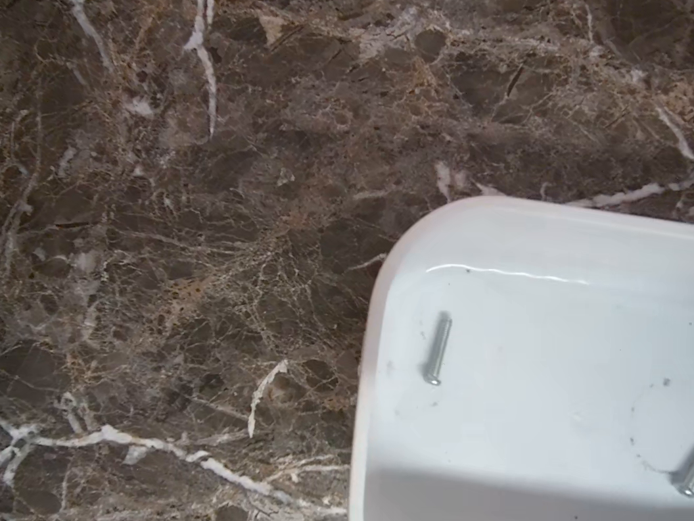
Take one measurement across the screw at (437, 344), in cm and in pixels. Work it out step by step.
Actual size ≈ 3.5 cm
Edge pixels: (430, 383), (444, 313)
Size in the image = √((444 − 430)² + (383 − 313)²) = 71 px
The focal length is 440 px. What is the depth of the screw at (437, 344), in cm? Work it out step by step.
Depth = focal length × actual size / size in the image = 440 × 3.5 / 71 = 21.7 cm
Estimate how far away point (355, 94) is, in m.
0.236
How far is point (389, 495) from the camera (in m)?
0.231
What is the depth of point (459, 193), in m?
0.237
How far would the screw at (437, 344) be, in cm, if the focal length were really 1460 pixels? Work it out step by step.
Depth = focal length × actual size / size in the image = 1460 × 3.5 / 71 = 72.0 cm
